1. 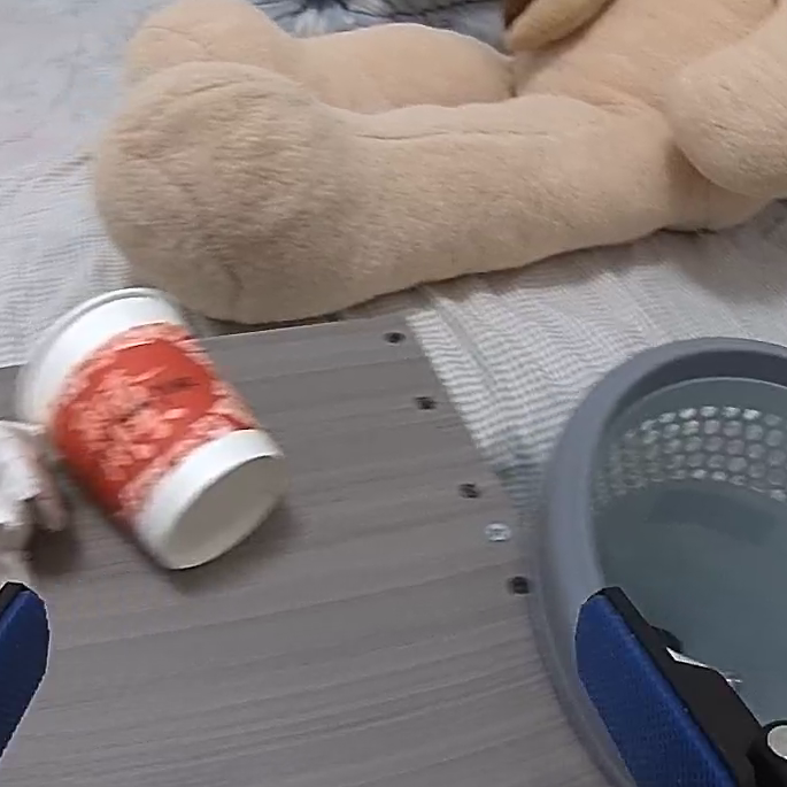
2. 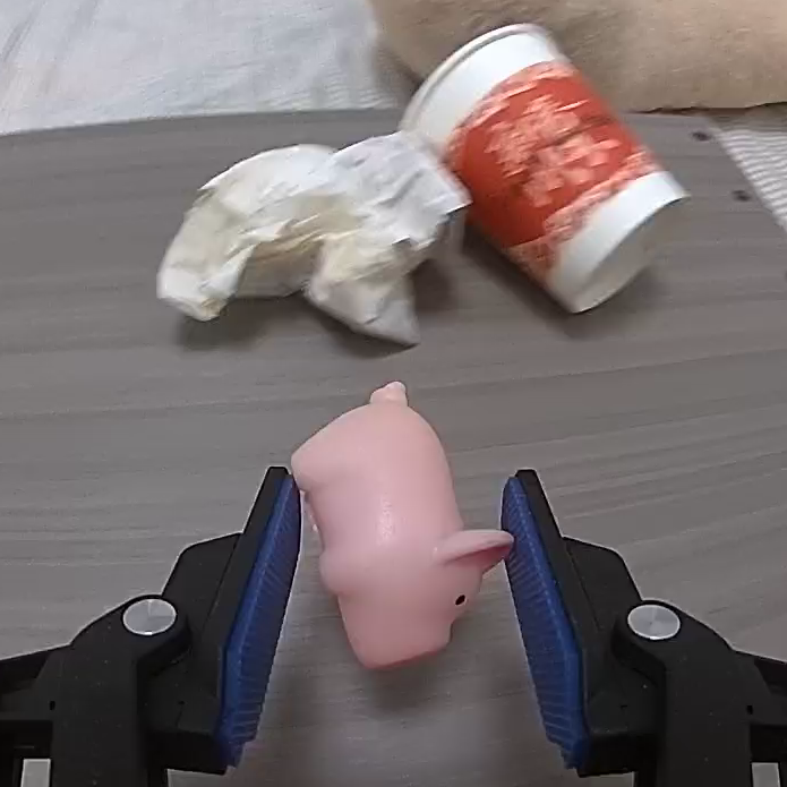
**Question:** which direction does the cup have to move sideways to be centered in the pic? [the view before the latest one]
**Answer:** right

